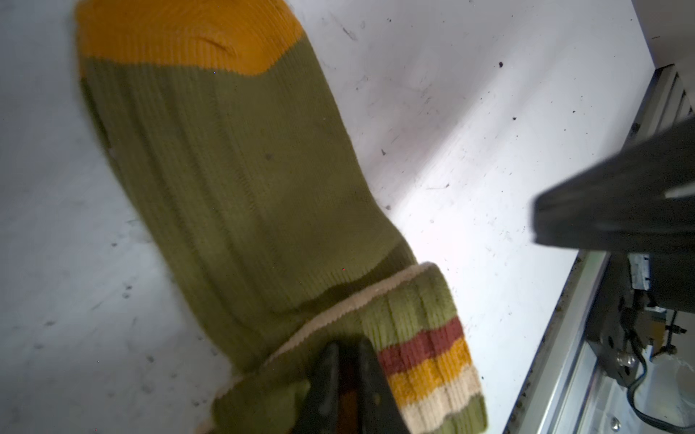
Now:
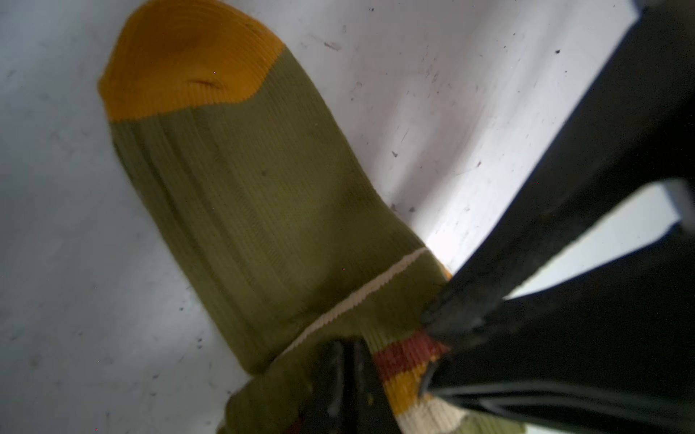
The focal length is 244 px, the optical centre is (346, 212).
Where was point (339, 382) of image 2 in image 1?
on the gripper
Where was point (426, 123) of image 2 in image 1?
[414, 135]
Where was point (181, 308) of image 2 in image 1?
[115, 247]
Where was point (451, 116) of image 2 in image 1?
[434, 137]
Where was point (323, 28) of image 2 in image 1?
[344, 14]
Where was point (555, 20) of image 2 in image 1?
[516, 93]
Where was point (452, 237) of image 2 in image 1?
[416, 243]
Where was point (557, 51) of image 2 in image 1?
[514, 117]
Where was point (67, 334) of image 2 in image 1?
out of view
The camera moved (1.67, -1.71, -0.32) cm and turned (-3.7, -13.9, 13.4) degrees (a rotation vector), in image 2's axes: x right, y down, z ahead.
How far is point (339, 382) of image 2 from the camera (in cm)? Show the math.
Match in image 1: it moves with the camera, so can't triangulate
Estimated depth ≈ 7.1 cm
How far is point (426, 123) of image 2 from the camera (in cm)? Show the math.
Match in image 1: (414, 135)
Lens distortion: small
With the camera's turn undone = (414, 135) rotated by (3.7, 13.9, -13.4) degrees = (461, 86)
Shift in y = 86 − 123 = -37 px
Pixels from centre = 86 − 212 = -126 px
Depth = (focal length × move down − pixels from centre × move ahead) ÷ shift = (244 × (-1.71) − (-126) × (-0.32)) ÷ (-37) = (-417.24 − 40.32) ÷ (-37) = -457.56 ÷ (-37) = 12.4 cm
